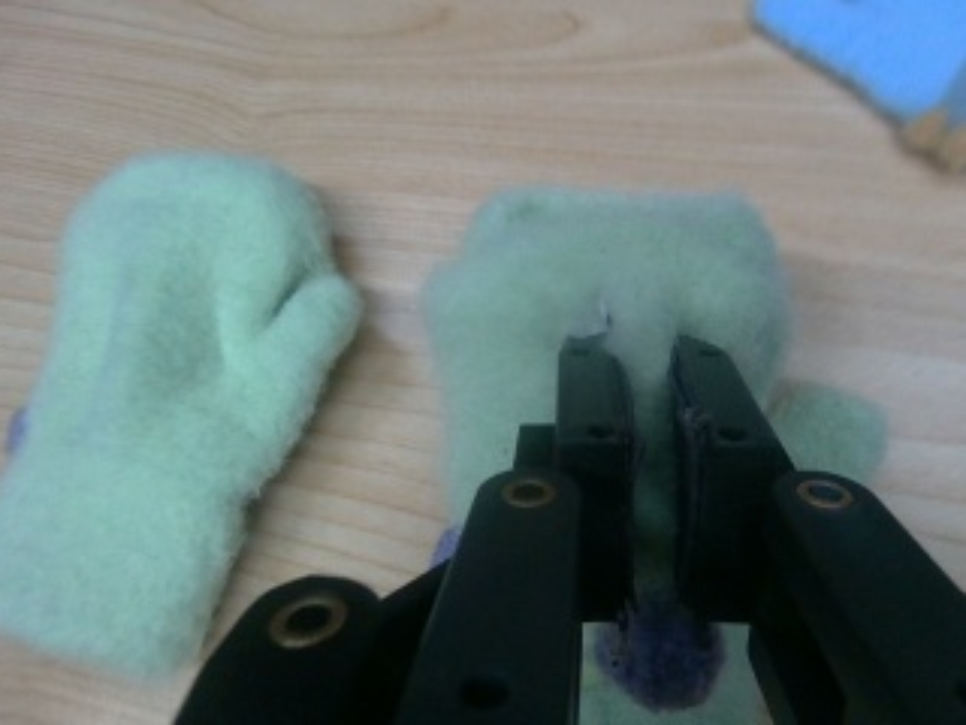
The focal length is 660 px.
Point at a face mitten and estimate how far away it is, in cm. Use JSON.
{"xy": [206, 315], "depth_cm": 14.4}
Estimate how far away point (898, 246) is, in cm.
15.3
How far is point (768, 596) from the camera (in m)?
0.07
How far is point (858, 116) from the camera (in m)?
0.17
